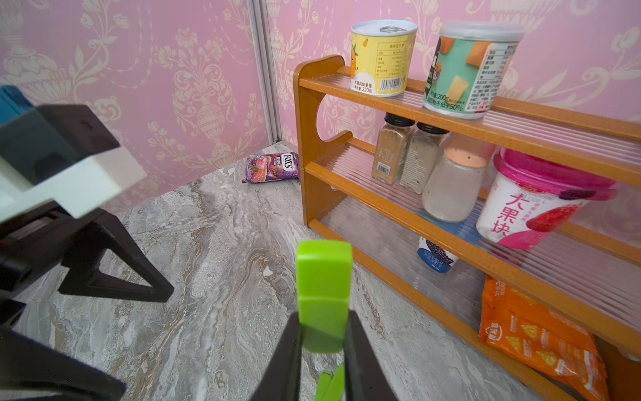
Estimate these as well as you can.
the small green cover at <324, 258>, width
0.018m
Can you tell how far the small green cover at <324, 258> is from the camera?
0.071m
